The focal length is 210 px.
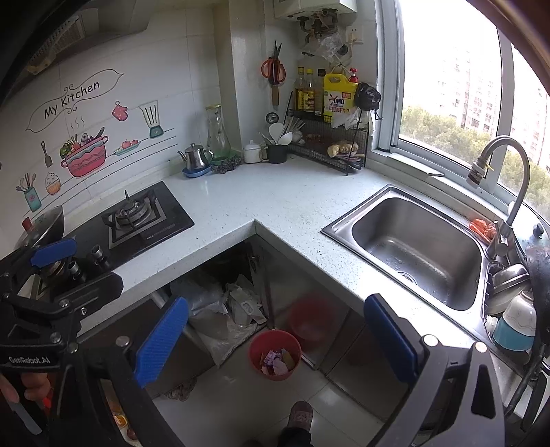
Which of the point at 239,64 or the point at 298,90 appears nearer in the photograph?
the point at 239,64

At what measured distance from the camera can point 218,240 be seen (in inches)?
19.68

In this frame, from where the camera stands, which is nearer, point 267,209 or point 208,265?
point 267,209

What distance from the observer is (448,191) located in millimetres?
544

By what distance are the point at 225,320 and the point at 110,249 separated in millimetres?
620

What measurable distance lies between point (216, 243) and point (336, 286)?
0.30 metres

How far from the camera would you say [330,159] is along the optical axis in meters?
0.75

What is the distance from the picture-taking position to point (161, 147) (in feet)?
2.45

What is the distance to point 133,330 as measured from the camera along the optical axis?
455 mm

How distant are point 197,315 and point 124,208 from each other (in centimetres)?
47.5

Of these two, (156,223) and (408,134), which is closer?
(156,223)

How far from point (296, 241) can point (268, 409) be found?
34.60 inches

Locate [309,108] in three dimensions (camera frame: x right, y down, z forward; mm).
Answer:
(140, -548, 772)

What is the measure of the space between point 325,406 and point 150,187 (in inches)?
50.74

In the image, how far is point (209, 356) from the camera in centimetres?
81.8

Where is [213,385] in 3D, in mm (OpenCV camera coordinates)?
(-330, 781, 834)

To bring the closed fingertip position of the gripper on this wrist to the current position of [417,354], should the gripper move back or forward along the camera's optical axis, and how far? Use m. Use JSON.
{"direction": "back", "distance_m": 0.075}

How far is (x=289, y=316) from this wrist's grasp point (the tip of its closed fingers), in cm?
66.2

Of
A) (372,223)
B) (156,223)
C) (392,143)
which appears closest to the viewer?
(156,223)

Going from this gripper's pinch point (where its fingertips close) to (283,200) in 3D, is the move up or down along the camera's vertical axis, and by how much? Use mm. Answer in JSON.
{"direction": "up", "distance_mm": 138}

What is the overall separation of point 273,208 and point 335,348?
1.554 feet

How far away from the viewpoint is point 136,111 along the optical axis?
590 mm

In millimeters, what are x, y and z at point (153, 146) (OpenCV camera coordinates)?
(-534, -380, 721)

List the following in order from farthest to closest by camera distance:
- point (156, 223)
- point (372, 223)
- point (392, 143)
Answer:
point (392, 143) → point (372, 223) → point (156, 223)

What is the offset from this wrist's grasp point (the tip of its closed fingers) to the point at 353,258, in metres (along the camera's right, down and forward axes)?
(0.161, 0.013, 0.292)

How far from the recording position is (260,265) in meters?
0.68

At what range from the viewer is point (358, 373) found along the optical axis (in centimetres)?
54.5
